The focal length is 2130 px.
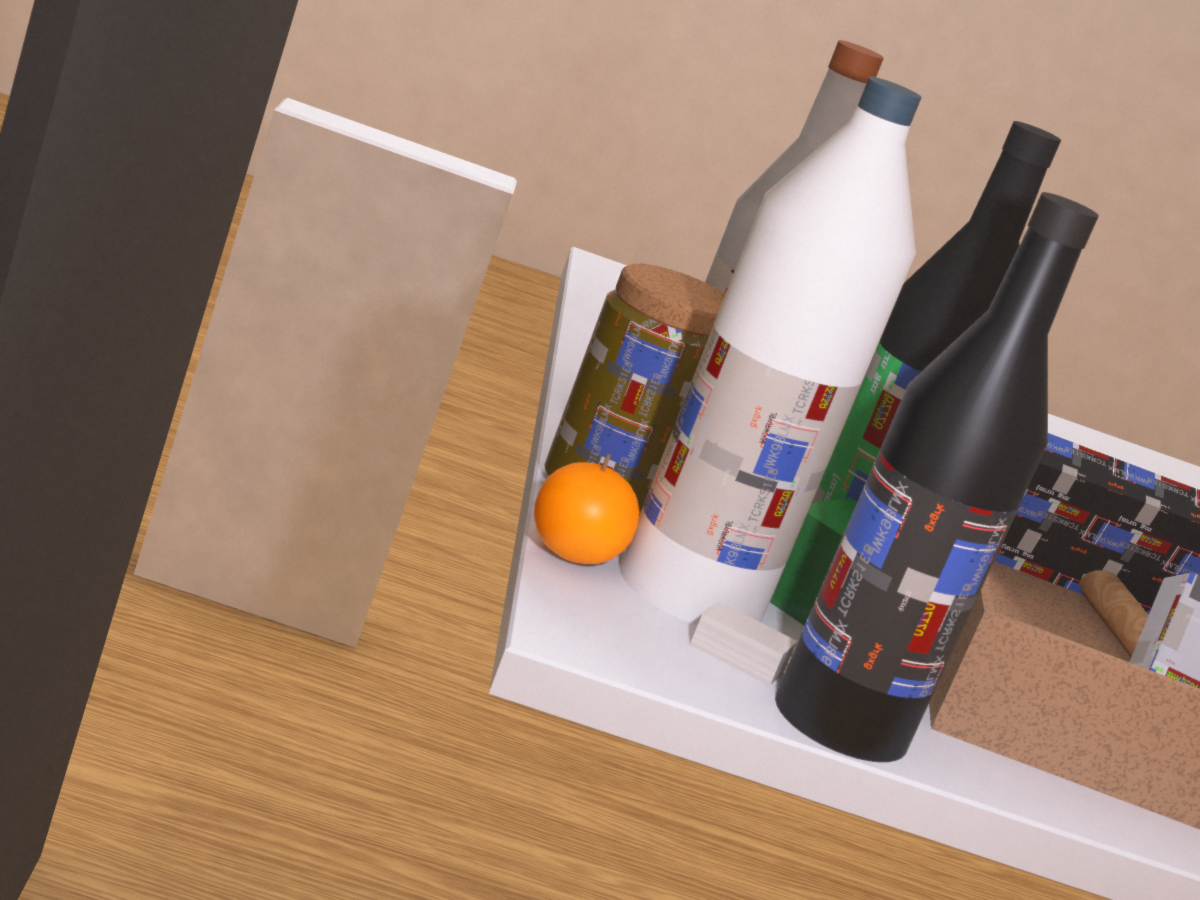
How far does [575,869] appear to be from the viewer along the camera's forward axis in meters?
2.400

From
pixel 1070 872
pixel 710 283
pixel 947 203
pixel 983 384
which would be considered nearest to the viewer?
pixel 983 384

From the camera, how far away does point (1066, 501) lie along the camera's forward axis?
140.8 centimetres

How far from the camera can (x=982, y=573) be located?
1.081 metres

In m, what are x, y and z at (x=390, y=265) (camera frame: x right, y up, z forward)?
(-0.249, 0.219, 2.524)

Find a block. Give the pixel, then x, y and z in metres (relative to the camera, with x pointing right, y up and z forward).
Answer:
(743, 643), at (0.078, -0.105, 1.149)

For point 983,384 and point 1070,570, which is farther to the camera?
point 1070,570

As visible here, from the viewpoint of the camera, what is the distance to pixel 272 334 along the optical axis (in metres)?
2.557

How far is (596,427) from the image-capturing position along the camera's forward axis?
1274 millimetres

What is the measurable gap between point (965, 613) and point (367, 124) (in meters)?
3.527

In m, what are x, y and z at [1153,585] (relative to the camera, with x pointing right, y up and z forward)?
(0.374, -0.092, 1.437)

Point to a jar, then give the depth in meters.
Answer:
[636,373], 1.257 meters

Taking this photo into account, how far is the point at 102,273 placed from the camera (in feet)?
4.190

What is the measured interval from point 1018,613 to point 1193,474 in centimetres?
55.2

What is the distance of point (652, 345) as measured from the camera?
1.250 meters

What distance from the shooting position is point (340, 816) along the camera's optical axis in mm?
2332

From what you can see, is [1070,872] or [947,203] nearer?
[1070,872]

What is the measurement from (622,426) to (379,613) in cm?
159.7

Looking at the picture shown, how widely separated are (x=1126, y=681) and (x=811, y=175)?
0.322 meters
